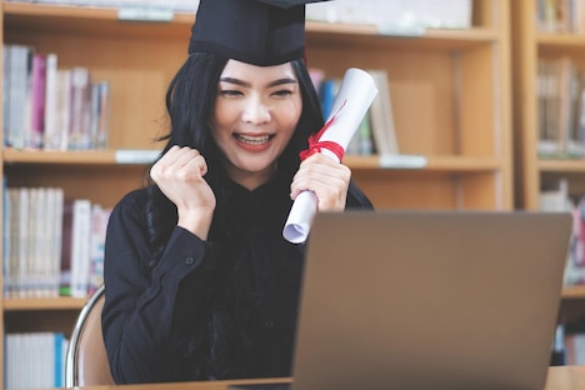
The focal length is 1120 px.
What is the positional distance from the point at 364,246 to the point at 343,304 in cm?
6

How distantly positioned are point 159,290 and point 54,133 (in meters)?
1.57

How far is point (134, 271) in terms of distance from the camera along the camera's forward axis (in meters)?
1.88

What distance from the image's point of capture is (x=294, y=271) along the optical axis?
79.4 inches

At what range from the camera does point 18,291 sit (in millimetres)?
3212

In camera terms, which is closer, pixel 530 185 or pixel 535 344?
pixel 535 344

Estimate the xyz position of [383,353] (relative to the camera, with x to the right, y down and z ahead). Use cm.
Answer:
(9, 15, 105)

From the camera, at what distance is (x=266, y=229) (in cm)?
206

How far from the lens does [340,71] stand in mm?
3742

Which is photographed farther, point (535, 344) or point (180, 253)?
point (180, 253)

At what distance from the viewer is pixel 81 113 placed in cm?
329

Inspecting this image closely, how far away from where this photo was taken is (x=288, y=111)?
6.55 feet

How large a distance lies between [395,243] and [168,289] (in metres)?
0.83

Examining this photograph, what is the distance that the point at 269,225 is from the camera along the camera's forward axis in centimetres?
206

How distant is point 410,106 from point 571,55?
0.61m

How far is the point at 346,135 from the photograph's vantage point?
1.88 meters

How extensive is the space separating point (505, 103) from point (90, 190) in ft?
4.44

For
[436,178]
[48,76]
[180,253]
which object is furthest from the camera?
[436,178]

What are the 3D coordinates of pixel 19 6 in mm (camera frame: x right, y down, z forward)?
(-767, -529, 3158)

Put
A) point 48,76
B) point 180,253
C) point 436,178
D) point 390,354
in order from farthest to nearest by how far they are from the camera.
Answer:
1. point 436,178
2. point 48,76
3. point 180,253
4. point 390,354

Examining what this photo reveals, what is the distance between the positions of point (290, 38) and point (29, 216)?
152 centimetres

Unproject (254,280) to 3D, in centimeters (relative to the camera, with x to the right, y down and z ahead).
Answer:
(-7, 15, 199)

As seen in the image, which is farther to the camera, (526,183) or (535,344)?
(526,183)
